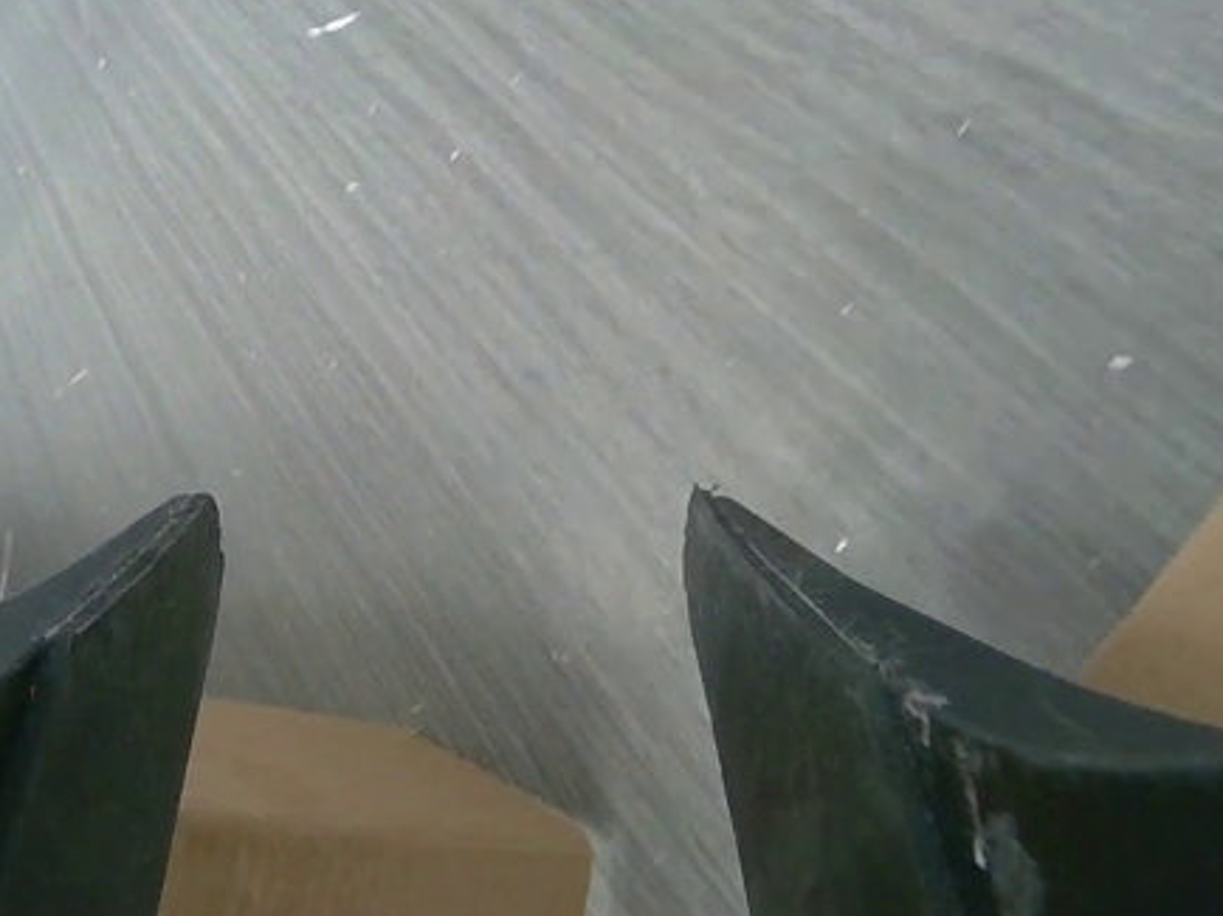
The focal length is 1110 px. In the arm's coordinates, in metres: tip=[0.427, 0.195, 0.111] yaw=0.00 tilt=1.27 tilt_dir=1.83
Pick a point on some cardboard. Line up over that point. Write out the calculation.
Cardboard: at (370, 889)
Spot straight below the gripper: (762, 580)
Offset right in the image ≈ -0.051 m
Offset up in the image ≈ -0.055 m
Image right, in the arm's axes = (cos(yaw), sin(yaw)) = (cos(0.00), sin(0.00)) = (1.000, 0.000)
Image up, in the arm's axes = (-sin(yaw), cos(yaw)) = (0.000, 1.000)
Move = offset right × image right + offset up × image up = -0.051 × (1.000, 0.000) + (-0.055) × (0.000, 1.000) = (-0.051, -0.055) m
Target = tip + move = (0.427, 0.195) + (-0.051, -0.055) = (0.376, 0.140) m
Distance to move = √((-0.051)² + (-0.055)²) = 0.075 m
Lined up before the move (within 0.02 m)? 0.075 ≥ 0.02, so no
